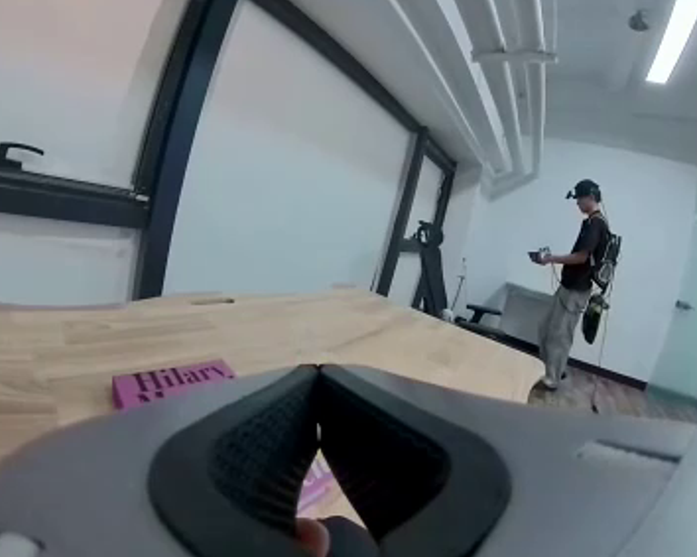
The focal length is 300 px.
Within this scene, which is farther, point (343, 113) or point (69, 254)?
point (343, 113)

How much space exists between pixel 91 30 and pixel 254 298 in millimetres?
899

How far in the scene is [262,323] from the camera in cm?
67.2

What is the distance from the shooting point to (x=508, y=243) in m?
3.298

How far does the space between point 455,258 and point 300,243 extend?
1.956 m

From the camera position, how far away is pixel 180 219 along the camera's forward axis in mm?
883

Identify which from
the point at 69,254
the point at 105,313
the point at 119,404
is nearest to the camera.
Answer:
the point at 119,404

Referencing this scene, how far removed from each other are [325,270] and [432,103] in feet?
3.970

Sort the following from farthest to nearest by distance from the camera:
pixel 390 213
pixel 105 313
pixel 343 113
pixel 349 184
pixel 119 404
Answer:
pixel 390 213 > pixel 349 184 > pixel 343 113 > pixel 105 313 > pixel 119 404

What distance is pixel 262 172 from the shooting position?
3.594 ft

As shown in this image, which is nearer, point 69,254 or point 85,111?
point 85,111

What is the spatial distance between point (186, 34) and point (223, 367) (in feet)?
3.042

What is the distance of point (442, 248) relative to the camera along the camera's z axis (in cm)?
294.4

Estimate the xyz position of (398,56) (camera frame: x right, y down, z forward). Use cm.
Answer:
(26.1, -102.7, 114.8)

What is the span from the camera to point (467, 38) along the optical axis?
115.0 centimetres

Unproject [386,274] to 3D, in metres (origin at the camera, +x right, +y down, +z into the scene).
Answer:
(0.287, -0.026, 2.239)

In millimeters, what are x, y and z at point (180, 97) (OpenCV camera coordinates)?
(-477, -503, 659)

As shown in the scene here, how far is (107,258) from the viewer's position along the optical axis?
747mm

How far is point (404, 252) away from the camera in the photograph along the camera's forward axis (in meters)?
2.403

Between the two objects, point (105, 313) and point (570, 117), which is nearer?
point (105, 313)

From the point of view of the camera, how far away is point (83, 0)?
38.3cm

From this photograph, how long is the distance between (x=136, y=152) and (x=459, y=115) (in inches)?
78.77

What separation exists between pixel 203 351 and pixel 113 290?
23.30 inches
